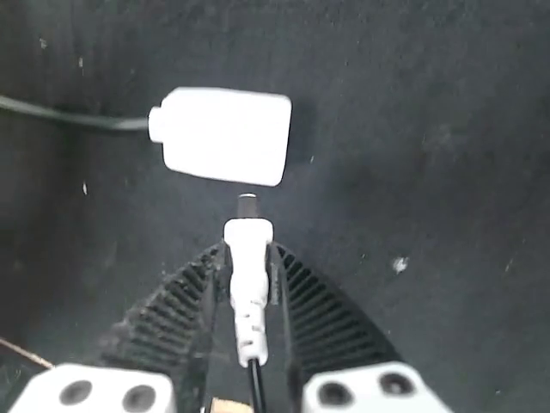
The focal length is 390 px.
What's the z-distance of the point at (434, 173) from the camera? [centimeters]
17.3 centimeters
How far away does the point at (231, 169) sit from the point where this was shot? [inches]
6.1 inches
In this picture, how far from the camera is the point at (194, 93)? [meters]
0.148 meters
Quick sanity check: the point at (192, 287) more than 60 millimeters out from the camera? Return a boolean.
True
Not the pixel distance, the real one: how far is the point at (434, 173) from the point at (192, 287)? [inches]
4.7 inches
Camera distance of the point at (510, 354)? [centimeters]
22.4 centimeters
